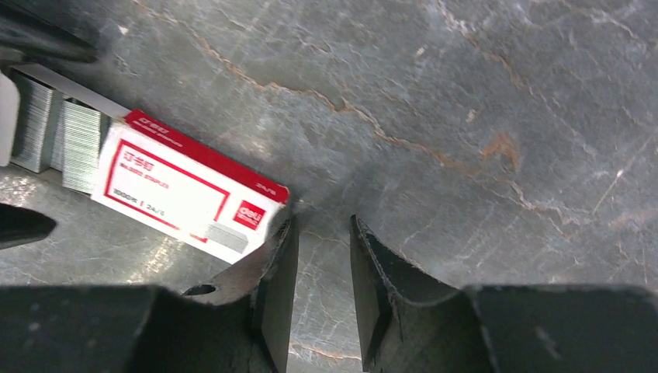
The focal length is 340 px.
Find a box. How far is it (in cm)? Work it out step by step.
Position in the image: (184, 189)
Edges: (169, 234), (210, 149)
Size in the image = sqrt((210 - 169)^2 + (234 - 149)^2) = 94 px
Physical size ≈ 3.8 cm
Distance = focal length * physical size / size in the image = 340 * 3.8 / 94 = 13.7 cm
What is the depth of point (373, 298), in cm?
7.3
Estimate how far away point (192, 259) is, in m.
0.160
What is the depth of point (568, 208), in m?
0.150
